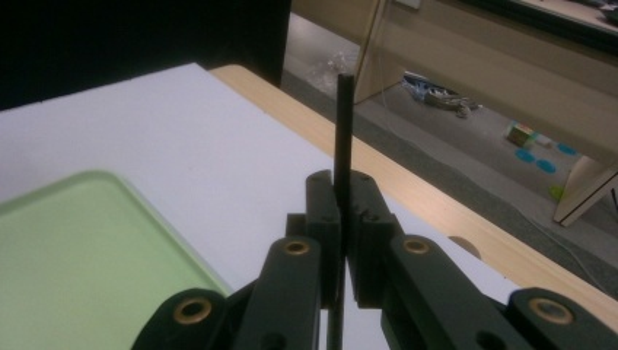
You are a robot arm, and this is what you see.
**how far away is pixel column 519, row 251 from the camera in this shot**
Around 40.1 centimetres

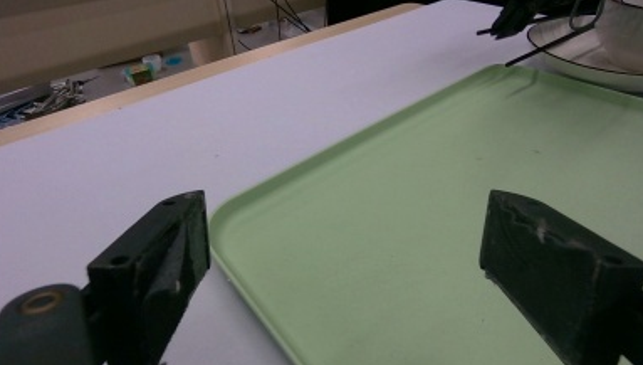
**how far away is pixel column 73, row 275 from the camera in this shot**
Around 21.8 centimetres

